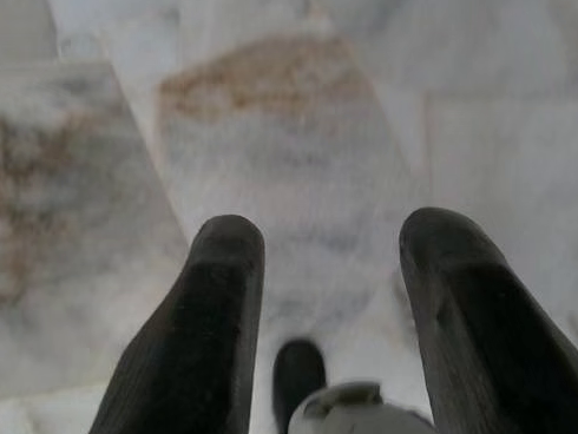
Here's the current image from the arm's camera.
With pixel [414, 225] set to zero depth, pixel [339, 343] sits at 522 mm.
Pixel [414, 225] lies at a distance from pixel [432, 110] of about 599 mm.
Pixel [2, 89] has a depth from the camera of 623 mm.
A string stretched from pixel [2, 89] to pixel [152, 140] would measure 201 mm.
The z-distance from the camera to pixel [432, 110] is 660 mm.
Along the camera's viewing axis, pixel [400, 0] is 669 mm out.
